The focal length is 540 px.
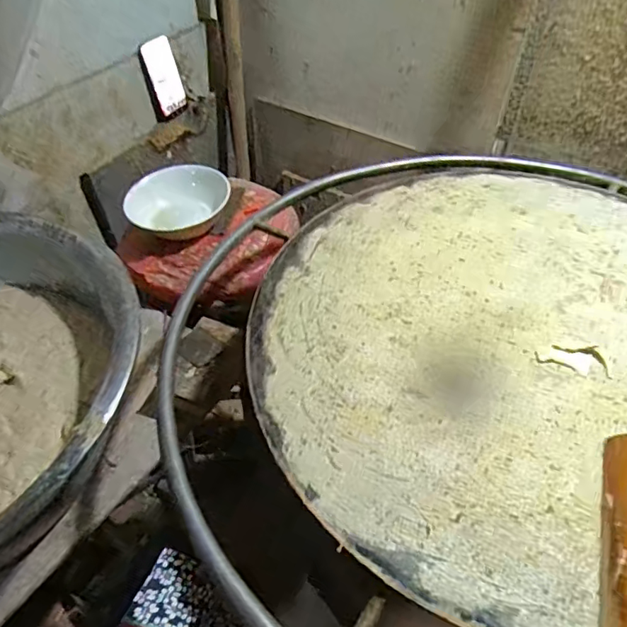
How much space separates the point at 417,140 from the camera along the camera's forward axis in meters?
1.164

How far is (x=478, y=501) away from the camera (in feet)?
1.543

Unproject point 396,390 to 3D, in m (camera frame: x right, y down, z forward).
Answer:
(0.085, 0.079, 0.549)

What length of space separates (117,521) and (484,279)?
1075mm

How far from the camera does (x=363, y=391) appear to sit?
21.66 inches

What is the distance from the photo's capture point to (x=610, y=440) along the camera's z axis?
497 millimetres

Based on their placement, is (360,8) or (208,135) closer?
(360,8)

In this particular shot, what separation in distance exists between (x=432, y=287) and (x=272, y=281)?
0.194 m

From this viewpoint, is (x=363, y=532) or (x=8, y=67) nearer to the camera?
(x=363, y=532)

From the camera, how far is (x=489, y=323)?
2.004ft

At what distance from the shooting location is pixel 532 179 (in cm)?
80.7

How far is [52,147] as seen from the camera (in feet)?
3.382

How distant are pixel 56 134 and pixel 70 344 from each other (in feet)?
1.619

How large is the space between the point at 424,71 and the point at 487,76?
0.416ft

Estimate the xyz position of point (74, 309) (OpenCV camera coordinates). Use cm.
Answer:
(-36.3, -0.6, 81.5)

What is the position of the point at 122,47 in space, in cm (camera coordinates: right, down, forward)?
(-38.6, -53.9, 108.6)

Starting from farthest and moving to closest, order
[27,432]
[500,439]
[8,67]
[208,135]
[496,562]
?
[208,135] → [8,67] → [27,432] → [500,439] → [496,562]

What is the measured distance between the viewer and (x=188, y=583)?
60.1cm

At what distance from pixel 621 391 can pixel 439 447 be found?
0.670 ft

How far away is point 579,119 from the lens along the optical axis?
943 millimetres

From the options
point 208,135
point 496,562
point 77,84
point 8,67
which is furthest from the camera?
point 208,135

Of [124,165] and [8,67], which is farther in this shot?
[124,165]

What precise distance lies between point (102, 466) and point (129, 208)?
44.4 centimetres
